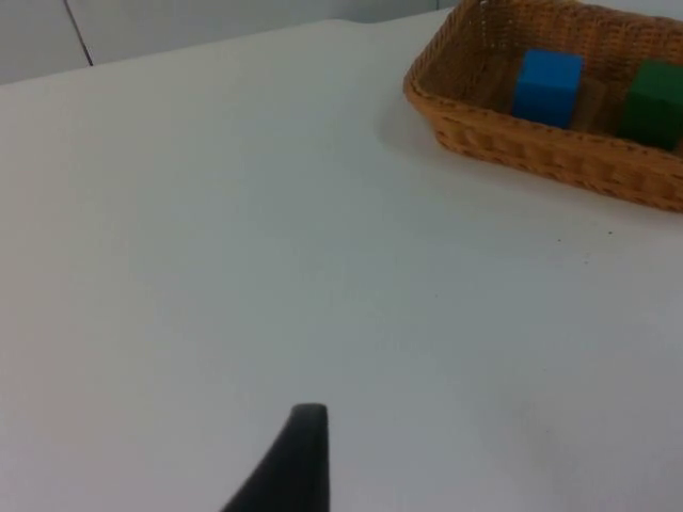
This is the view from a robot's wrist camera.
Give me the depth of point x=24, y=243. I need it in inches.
approx. 21.4 in
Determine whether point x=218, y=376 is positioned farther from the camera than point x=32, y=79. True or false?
false
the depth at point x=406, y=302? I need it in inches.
approx. 19.1 in
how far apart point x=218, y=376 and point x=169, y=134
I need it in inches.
approx. 10.9 in
